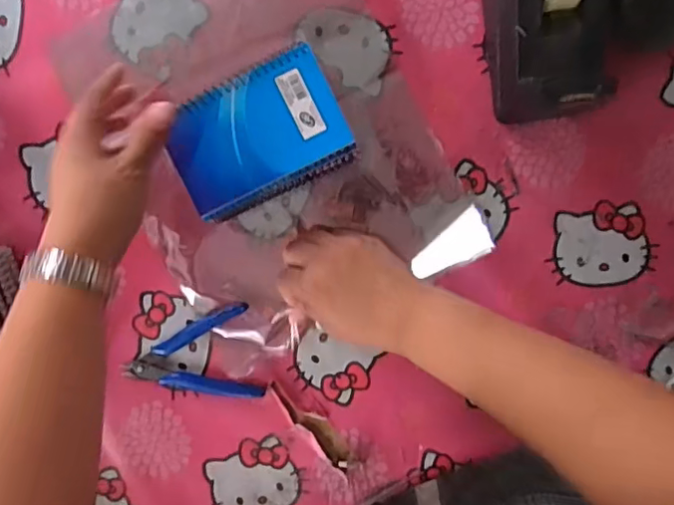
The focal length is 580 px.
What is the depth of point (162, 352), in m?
0.502
